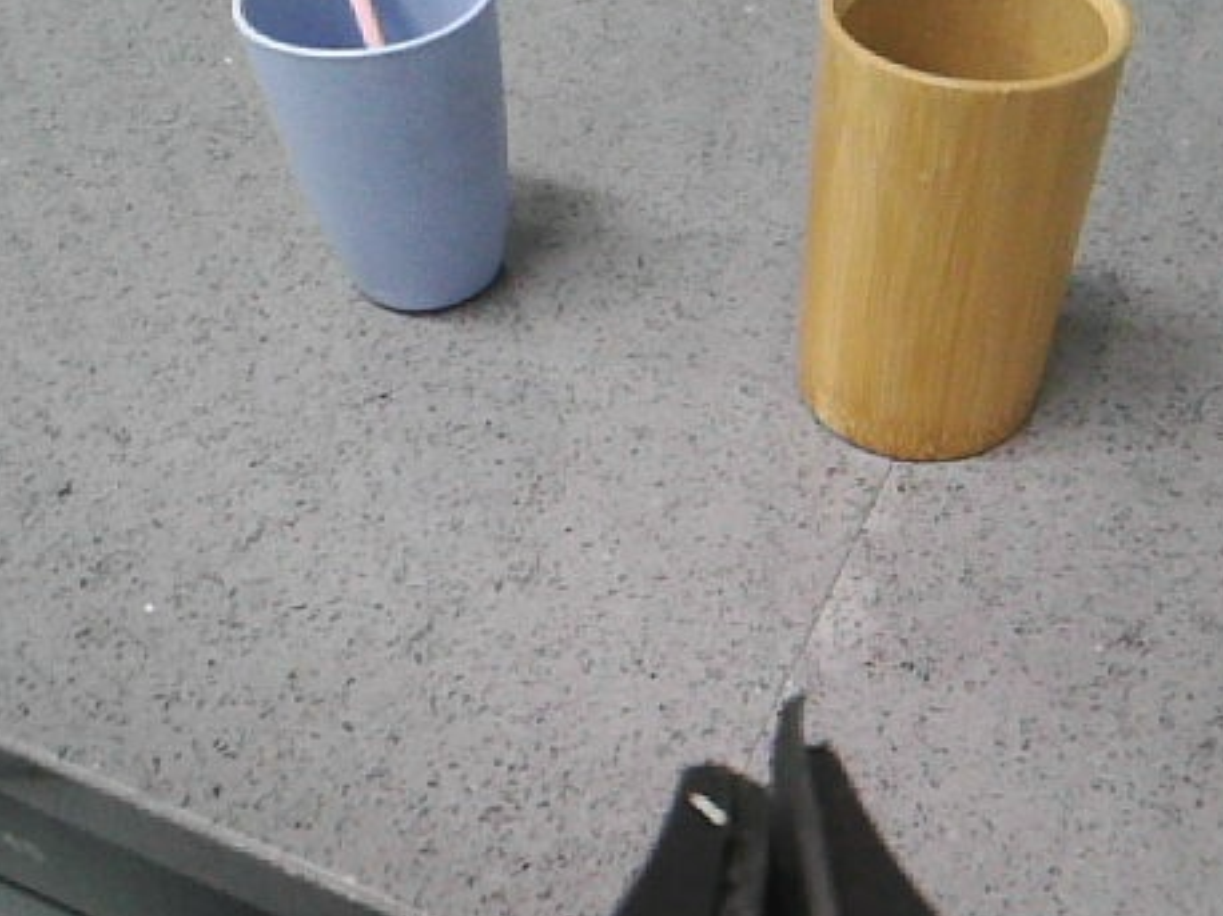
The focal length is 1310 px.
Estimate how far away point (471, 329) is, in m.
0.461
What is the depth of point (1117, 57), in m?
0.334
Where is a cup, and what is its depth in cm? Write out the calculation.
Position in the image: (388, 116)
Endpoints: (280, 133), (503, 111)
Size in the image = √((503 - 280)² + (133 - 111)²) = 224 px
True size ≈ 6.9 cm
Distance from the camera = focal length · true size / size in the image = 1310 · 6.9 / 224 = 40.4 cm
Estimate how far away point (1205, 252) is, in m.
0.493
